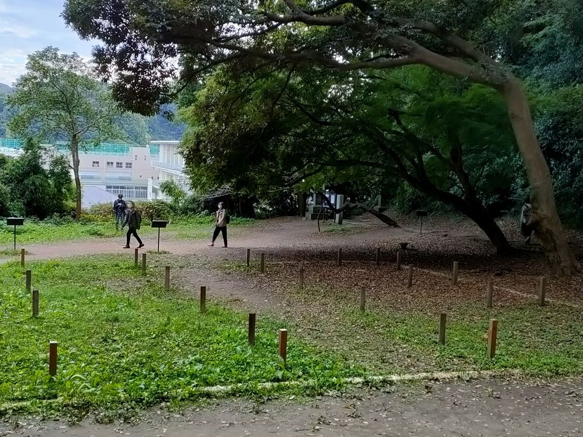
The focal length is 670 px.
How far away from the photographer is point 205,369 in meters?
7.11

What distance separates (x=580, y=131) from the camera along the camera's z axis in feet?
62.8

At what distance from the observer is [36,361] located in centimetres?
722

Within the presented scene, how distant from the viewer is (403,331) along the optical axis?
9.31 metres

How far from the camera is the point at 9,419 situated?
225 inches

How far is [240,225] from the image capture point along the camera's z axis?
2879 centimetres

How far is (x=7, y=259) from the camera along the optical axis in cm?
1662

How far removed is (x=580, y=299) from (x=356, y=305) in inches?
167

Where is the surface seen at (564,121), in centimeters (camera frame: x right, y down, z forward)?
(775, -276, 1936)

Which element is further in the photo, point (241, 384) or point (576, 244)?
point (576, 244)

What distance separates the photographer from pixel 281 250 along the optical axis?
64.6ft

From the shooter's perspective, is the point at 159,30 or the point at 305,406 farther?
the point at 159,30

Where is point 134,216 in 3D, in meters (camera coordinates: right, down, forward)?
(-4.65, -0.04, 19.58)

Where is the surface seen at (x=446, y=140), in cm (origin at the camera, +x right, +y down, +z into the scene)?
(383, -193, 1679)

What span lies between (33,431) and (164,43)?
27.8ft

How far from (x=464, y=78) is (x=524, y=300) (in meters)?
5.01

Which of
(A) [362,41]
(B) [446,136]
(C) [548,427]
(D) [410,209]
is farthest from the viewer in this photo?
(D) [410,209]

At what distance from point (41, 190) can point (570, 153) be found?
20028 mm

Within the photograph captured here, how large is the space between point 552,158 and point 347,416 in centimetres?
1680

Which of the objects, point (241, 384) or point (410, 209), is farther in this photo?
point (410, 209)

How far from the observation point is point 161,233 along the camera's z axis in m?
25.2

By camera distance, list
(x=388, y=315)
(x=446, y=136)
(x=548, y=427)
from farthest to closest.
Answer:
(x=446, y=136) > (x=388, y=315) > (x=548, y=427)

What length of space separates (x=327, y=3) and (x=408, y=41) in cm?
210
